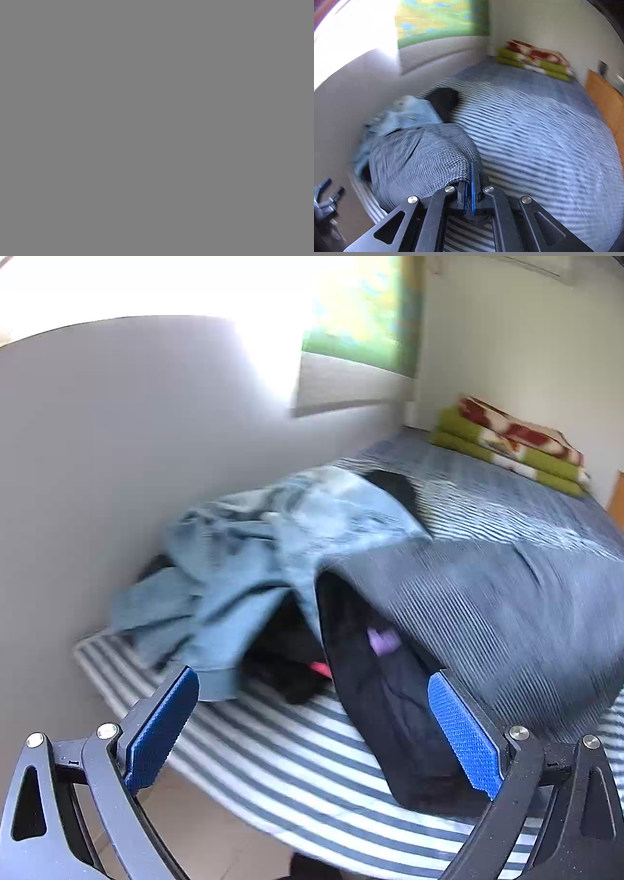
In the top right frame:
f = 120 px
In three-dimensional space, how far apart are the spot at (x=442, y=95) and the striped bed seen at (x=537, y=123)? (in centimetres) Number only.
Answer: 45
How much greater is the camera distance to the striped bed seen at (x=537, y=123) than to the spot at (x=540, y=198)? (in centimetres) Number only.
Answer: 21
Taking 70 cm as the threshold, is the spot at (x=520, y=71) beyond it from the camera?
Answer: Yes.
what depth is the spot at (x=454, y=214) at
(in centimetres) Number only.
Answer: 7
